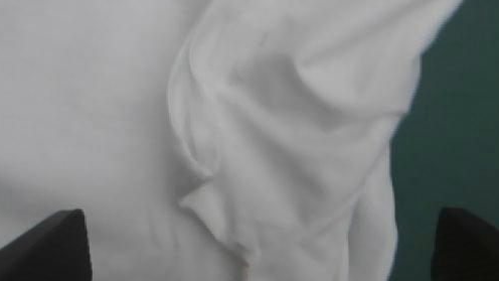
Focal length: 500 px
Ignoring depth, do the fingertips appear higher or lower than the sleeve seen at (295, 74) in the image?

In the image, the fingertips appear lower than the sleeve seen at (295, 74).

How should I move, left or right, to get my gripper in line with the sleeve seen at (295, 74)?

I'm going with right.

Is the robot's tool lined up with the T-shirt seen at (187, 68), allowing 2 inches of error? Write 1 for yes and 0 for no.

1

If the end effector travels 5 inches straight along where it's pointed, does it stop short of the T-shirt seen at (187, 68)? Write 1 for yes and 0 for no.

0

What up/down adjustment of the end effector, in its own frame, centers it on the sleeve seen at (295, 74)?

The gripper should go 2.2 centimeters up.

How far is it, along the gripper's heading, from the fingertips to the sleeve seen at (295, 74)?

Roughly 7.4 centimeters.

